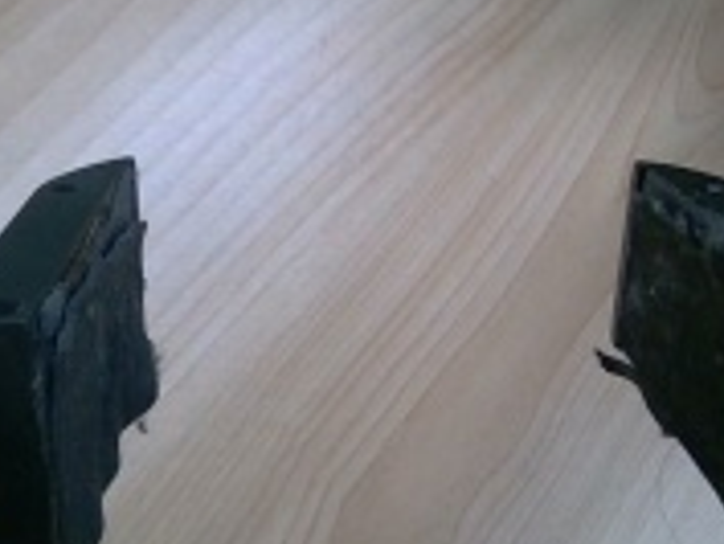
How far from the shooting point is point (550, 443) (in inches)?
7.92

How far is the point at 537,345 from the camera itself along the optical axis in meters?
0.21

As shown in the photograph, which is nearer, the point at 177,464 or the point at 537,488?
the point at 177,464

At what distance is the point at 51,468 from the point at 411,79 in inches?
6.51

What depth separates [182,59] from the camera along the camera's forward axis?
0.669 ft

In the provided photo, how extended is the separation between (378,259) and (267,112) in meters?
0.04

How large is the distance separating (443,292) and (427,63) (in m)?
0.06

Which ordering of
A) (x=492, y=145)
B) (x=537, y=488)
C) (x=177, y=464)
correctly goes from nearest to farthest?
(x=177, y=464), (x=537, y=488), (x=492, y=145)

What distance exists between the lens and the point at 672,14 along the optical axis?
255 mm

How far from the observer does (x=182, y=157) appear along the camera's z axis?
196 mm

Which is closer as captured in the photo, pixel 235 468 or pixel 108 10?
pixel 235 468

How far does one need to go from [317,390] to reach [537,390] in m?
0.05

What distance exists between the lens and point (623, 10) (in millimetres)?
250

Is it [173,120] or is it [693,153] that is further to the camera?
[693,153]

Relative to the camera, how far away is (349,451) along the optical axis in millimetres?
187

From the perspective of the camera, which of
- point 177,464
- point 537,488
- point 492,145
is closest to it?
point 177,464

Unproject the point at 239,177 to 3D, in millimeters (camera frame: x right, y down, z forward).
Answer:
(-28, -21, 199)

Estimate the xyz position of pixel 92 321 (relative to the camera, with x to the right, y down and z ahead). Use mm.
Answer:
(-26, 5, 83)

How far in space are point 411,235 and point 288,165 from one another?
3.3 centimetres

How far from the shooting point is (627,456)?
0.676 ft

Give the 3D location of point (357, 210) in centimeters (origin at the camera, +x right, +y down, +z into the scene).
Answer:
(-0.1, -1.4, 20.5)

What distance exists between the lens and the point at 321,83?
213 millimetres

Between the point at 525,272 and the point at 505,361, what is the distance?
23 mm
